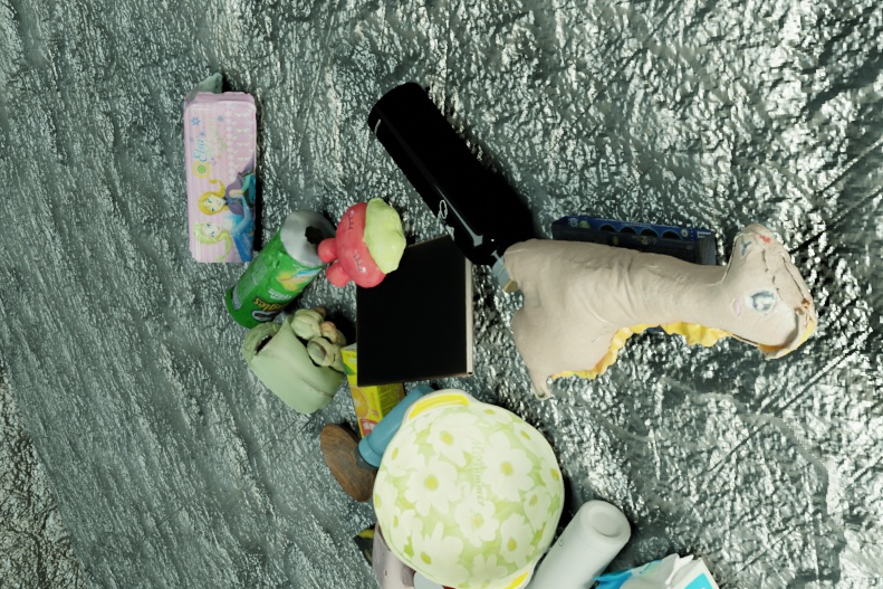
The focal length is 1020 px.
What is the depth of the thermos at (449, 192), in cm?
92.8
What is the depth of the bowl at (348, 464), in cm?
133.5
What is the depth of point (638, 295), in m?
0.750
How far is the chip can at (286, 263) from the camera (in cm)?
125.0
